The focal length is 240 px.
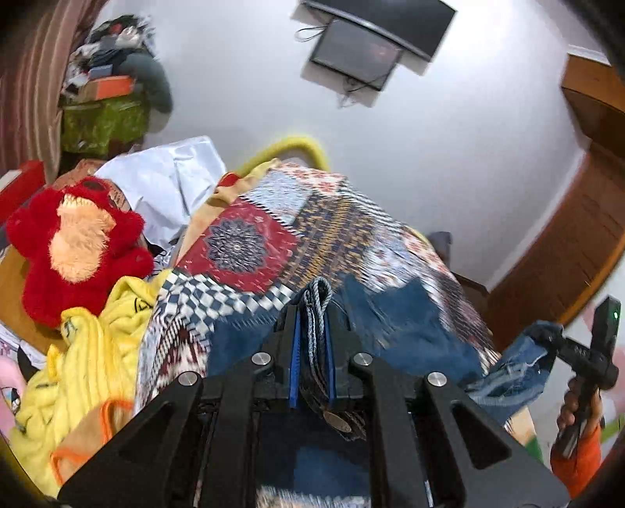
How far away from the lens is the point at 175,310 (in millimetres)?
249

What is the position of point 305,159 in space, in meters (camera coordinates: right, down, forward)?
(-0.040, -0.524, 1.293)

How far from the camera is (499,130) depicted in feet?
3.488

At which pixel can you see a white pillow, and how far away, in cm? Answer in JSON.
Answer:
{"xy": [168, 184], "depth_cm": 54.0}

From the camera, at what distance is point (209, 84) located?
100.6 centimetres

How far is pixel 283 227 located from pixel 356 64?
3.288 feet

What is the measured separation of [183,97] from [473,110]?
5.674ft

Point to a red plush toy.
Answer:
(78, 242)

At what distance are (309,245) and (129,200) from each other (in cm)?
40.3

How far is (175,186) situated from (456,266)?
6.763 feet

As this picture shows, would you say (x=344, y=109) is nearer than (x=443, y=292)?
No

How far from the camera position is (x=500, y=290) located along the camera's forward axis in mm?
1763

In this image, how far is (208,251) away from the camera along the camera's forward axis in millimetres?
375

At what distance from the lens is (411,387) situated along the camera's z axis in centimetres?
6.3

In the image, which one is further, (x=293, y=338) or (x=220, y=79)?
(x=220, y=79)

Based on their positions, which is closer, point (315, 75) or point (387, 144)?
point (315, 75)

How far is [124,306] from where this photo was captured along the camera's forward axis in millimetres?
267

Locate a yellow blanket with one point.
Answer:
[90, 352]

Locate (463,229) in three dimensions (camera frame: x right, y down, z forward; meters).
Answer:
(1.151, -0.169, 1.572)

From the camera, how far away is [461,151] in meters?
1.204
